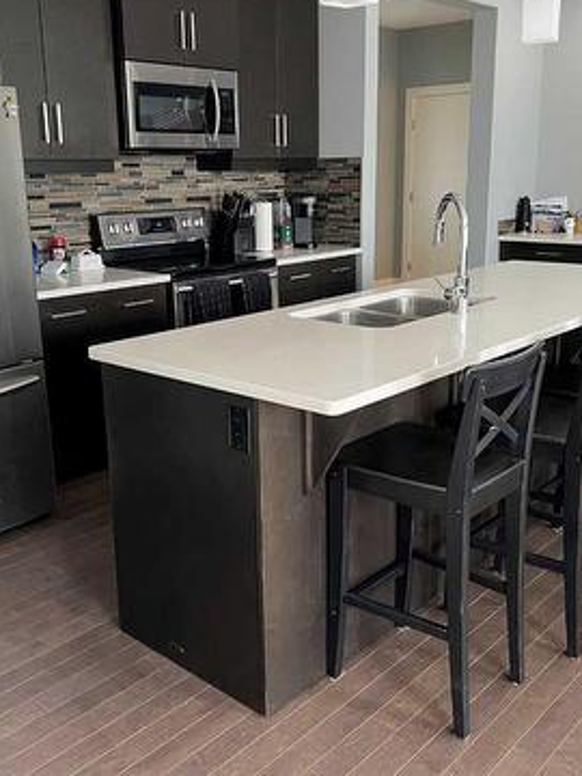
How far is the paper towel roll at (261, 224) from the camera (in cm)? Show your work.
Endpoints: (262, 201), (265, 253)
True size ≈ 32.0 cm
Size in the image = sqrt((265 - 262)^2 + (253 - 201)^2) = 52 px
Focal length ≈ 810 px
Depth = focal length * true size / size in the image = 810 * 32.0 / 52 = 498.5 cm
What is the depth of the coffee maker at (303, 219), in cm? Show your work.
Endpoints: (303, 196), (303, 248)
True size ≈ 33.4 cm
Size in the image = 248 - 196 = 52 px
Depth = focal length * true size / size in the image = 810 * 33.4 / 52 = 520.3 cm
